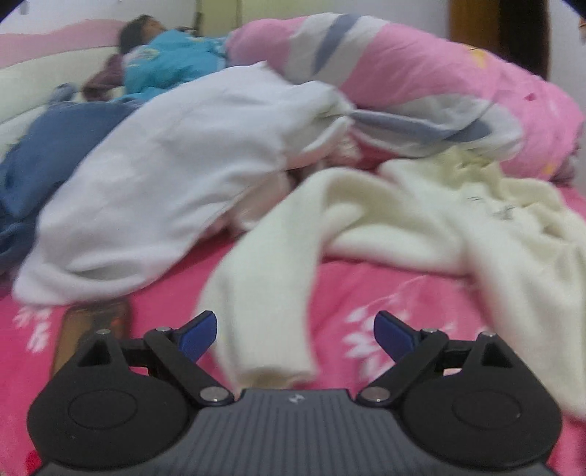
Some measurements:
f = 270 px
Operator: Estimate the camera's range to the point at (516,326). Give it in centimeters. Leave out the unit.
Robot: 16.5
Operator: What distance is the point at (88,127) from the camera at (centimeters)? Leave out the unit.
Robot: 22.5
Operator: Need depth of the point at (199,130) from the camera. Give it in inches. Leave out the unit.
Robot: 9.6
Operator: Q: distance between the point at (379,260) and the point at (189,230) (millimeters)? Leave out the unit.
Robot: 179
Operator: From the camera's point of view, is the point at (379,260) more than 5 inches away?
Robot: Yes
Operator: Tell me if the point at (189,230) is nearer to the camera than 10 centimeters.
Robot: No
